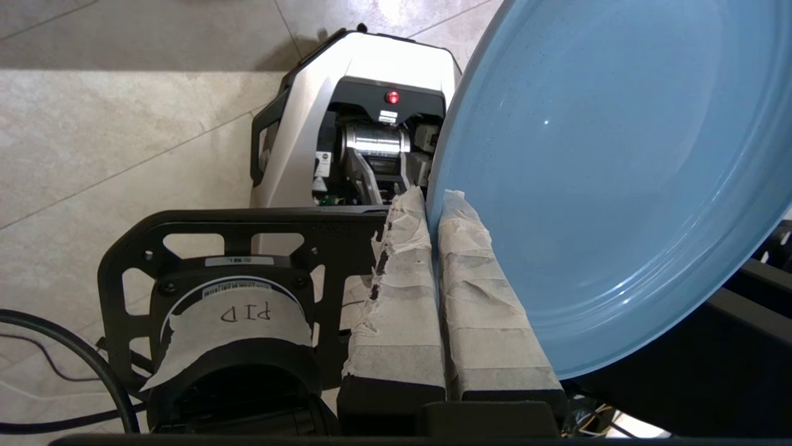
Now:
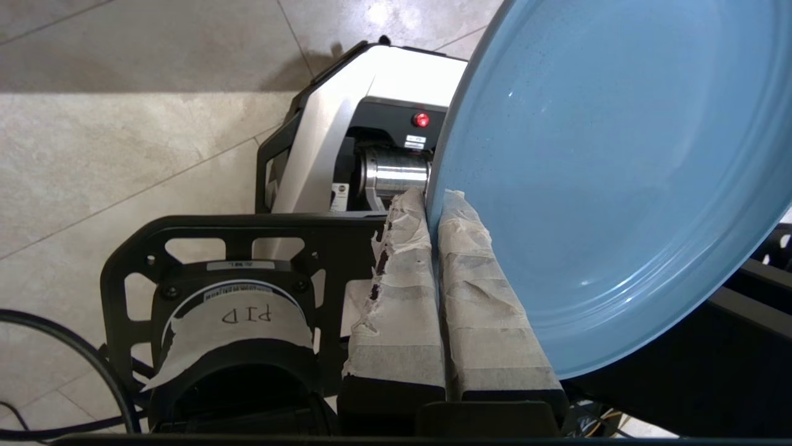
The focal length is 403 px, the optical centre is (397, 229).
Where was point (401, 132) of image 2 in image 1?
[375, 108]
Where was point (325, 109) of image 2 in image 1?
[309, 87]
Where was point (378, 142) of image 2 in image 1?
[358, 117]
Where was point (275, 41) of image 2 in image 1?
[268, 27]
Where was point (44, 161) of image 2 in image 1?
[68, 129]
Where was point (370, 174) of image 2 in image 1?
[350, 145]
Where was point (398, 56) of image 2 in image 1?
[373, 42]
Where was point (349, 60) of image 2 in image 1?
[329, 45]
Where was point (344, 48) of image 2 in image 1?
[328, 34]
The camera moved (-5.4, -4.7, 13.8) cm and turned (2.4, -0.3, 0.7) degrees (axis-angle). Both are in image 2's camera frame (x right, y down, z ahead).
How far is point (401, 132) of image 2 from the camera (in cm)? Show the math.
Same point in image 1: (375, 108)
Lens distortion: small
Corrected for the turn = (375, 108) rotated by (-2.4, 0.3, -0.7) degrees = (376, 126)
Parallax in x = 376 - 401 = -25 px
Pixels from centre = 376 - 397 = -21 px
Depth = (focal length × move right - pixels from centre × move ahead) / parallax = (403 × (-5.4) - (-21) × 13.8) / (-25) = (-2176.2 - (-289.8)) / (-25) = -1886.4 / (-25) = 75.5 cm
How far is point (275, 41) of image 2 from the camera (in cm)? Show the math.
Same point in image 1: (268, 27)
Lens distortion: small
Corrected for the turn = (268, 27) rotated by (-2.4, 0.3, -0.7) degrees = (271, 50)
Parallax in y = 50 - 41 = 9 px, too small to triangulate
Depth ≈ 84.2 cm
